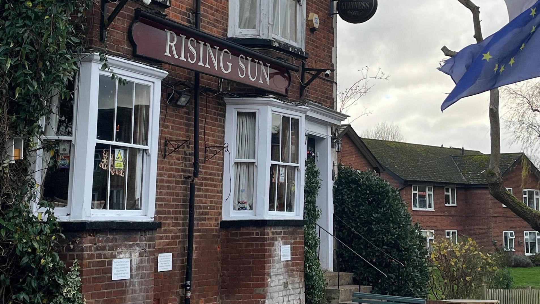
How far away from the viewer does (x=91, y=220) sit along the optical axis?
8.34 metres

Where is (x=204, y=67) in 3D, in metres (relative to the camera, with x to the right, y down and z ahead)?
(-0.89, -1.15, 10.19)

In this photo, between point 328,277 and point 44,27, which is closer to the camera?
point 44,27

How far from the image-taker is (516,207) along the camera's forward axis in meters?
19.9

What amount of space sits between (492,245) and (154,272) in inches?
1500

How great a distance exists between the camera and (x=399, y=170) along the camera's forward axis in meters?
43.6

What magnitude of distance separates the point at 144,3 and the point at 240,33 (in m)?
2.48

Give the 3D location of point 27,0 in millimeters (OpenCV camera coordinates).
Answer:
(-2477, -1539, 7536)

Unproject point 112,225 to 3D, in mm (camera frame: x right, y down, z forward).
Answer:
(-1793, 832, 8491)

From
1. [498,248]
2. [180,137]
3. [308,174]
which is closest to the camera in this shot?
[180,137]

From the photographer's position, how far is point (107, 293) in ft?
27.7

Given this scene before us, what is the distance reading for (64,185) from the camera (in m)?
8.47

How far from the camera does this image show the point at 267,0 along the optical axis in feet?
39.3

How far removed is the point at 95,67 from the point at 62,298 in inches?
102

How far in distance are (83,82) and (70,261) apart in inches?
79.4

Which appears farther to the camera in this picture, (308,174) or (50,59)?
(308,174)

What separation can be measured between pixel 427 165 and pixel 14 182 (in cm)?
4059

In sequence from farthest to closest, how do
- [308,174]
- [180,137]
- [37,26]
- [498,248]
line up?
[498,248] > [308,174] > [180,137] > [37,26]

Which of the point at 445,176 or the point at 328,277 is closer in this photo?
the point at 328,277

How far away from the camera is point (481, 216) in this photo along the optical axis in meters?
46.5

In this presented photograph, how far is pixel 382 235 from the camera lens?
48.1 feet

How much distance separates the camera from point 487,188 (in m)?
46.0

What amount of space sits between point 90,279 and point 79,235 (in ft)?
1.64
